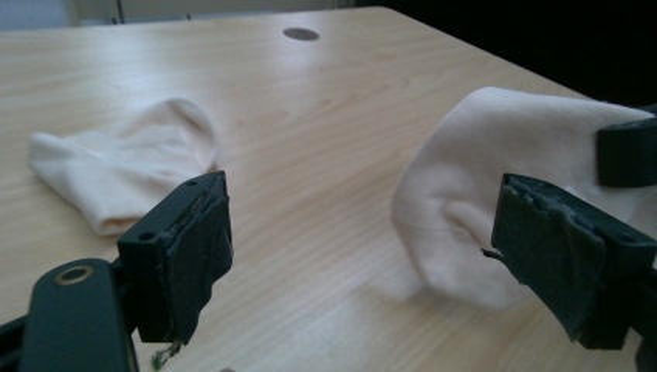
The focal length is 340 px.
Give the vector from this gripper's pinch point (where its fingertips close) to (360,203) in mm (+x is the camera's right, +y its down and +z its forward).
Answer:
(11, 4, 112)

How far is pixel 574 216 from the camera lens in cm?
7.1

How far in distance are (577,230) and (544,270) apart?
1.5cm

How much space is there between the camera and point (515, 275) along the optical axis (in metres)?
0.090

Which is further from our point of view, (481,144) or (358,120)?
(358,120)

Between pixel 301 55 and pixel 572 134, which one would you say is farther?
pixel 301 55

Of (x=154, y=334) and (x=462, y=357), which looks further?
(x=462, y=357)

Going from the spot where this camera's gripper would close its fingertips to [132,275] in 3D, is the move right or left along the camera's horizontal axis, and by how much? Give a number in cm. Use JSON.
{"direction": "left", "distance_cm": 4.7}

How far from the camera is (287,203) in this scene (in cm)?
21.5

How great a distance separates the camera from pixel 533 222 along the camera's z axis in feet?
0.267

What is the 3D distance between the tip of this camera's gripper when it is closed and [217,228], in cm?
4.7

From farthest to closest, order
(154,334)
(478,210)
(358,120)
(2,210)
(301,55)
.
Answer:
(301,55) > (358,120) > (2,210) > (478,210) > (154,334)

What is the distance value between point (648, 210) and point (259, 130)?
232 millimetres

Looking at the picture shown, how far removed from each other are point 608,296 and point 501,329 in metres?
0.125

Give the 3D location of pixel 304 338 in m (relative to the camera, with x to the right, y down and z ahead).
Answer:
(-0.011, 0.070, 0.153)

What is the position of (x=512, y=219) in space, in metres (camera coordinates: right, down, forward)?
(0.049, 0.009, 0.090)

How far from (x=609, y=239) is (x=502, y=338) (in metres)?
0.129

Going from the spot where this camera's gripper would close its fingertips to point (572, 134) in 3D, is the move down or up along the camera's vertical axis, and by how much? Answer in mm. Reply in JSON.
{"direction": "up", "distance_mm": 26}

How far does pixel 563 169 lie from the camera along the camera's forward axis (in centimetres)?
12.0

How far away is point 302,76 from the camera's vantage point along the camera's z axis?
354 millimetres

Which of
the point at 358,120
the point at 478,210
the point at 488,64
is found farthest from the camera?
the point at 488,64

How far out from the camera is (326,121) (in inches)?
11.61

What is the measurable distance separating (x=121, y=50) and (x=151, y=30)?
0.214ft

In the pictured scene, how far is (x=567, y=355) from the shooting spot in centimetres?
16.6

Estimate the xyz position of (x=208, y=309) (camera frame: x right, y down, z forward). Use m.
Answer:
(-0.056, 0.057, 0.157)

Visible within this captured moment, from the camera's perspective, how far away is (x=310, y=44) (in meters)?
0.429

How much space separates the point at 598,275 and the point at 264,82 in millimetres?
315
